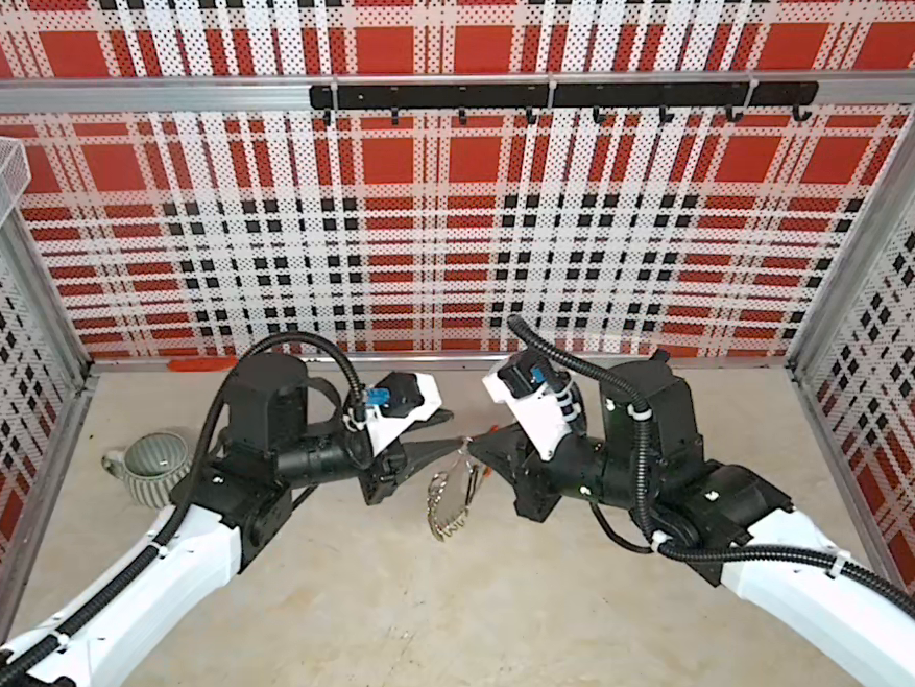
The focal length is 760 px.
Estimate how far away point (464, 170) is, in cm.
104.1
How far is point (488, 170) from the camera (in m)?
1.037
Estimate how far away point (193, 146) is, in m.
1.004
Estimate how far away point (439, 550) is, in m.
1.030
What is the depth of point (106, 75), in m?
0.924
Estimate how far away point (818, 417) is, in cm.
122.9
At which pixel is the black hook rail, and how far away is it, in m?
(461, 100), 0.910 m
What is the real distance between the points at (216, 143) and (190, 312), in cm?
31.0
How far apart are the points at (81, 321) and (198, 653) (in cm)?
60.2
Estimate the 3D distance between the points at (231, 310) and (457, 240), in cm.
38.3
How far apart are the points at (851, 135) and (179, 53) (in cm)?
84.9
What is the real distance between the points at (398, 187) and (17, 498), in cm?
71.2
